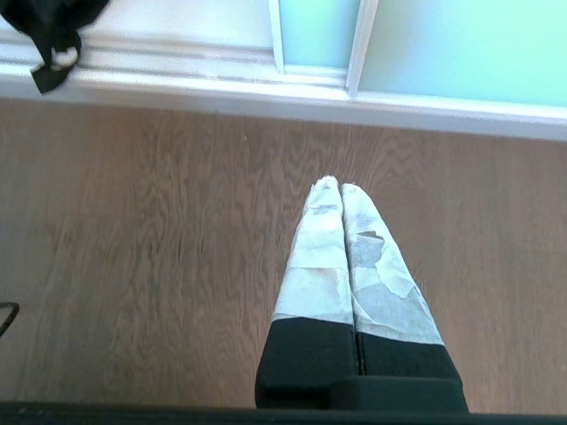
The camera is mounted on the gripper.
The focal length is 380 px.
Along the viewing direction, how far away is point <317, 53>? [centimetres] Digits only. 64.0
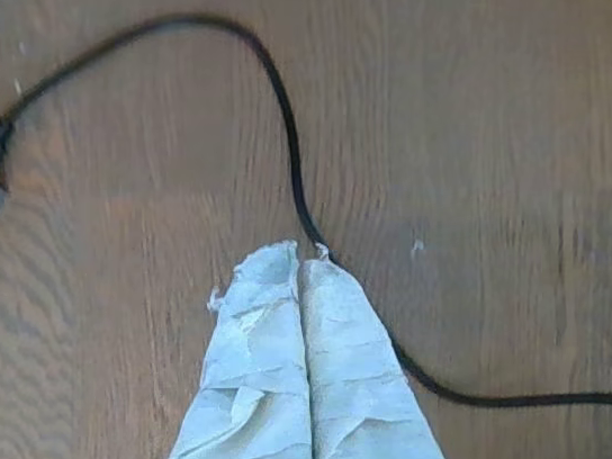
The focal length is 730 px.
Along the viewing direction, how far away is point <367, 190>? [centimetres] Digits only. 63.8
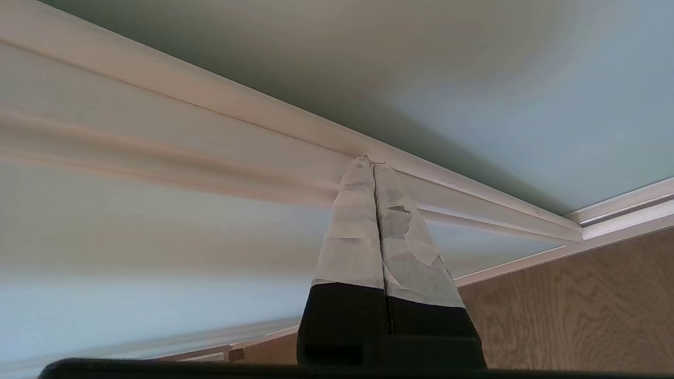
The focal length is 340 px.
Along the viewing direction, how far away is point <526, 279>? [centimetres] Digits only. 63.1
